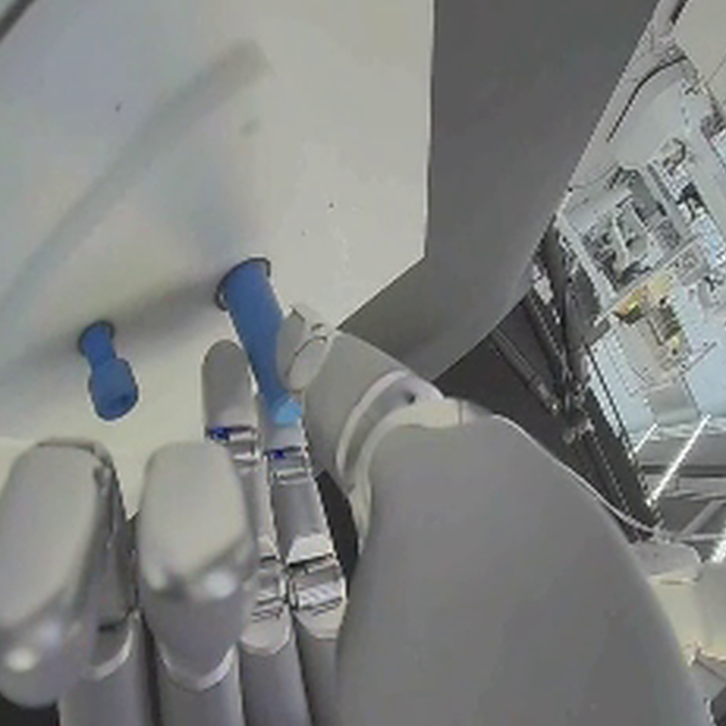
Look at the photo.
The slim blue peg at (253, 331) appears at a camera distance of 13.6 cm.
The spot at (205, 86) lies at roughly 8.9 cm from the camera.
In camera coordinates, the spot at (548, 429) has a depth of 66.2 cm.
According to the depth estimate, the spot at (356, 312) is 25.7 cm from the camera.
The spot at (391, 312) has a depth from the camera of 30.0 cm.
